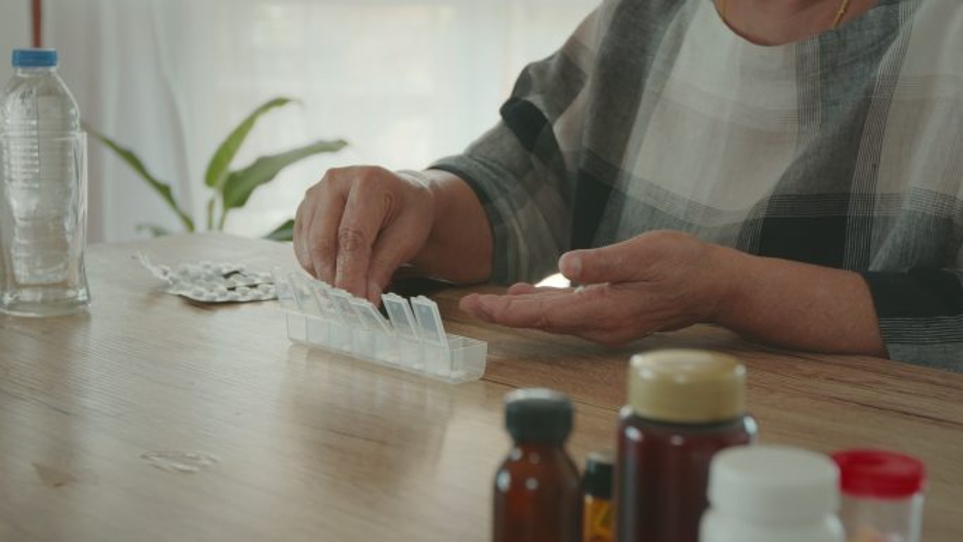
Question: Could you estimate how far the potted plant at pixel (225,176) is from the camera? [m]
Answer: About 2.253 meters

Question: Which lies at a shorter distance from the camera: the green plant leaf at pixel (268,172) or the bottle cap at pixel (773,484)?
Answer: The bottle cap

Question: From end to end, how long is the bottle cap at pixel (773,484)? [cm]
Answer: About 4.4 centimeters

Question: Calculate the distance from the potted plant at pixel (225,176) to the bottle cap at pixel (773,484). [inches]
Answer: About 65.3 inches

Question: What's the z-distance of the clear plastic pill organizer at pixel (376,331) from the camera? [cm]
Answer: About 103.3 centimeters

